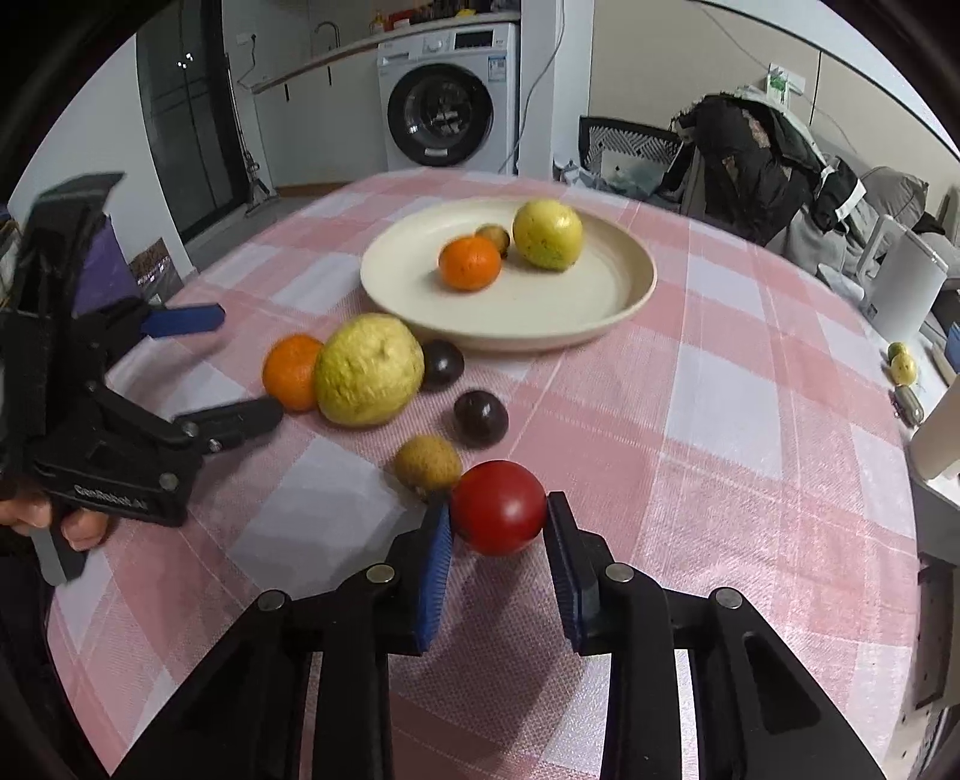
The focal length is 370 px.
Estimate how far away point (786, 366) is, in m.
0.190
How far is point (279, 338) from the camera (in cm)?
21.1
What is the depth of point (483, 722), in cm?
9.0
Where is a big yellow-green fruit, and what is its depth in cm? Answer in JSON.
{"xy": [368, 369], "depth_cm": 13.5}
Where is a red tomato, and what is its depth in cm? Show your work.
Location: (494, 498)
Opposite edges: (460, 536), (536, 478)
Apparent size = sqrt((536 - 460)^2 + (536 - 478)^2) = 96 px
Physical size: about 3.0 cm
Distance = focal length * physical size / apparent size = 370 * 3.0 / 96 = 11.6 cm
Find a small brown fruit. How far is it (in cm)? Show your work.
Location: (428, 460)
Opposite edges: (402, 484), (452, 445)
Apparent size = sqrt((452 - 402)^2 + (484 - 445)^2) = 63 px
Physical size: about 2.4 cm
Distance = focal length * physical size / apparent size = 370 * 2.4 / 63 = 14.1 cm
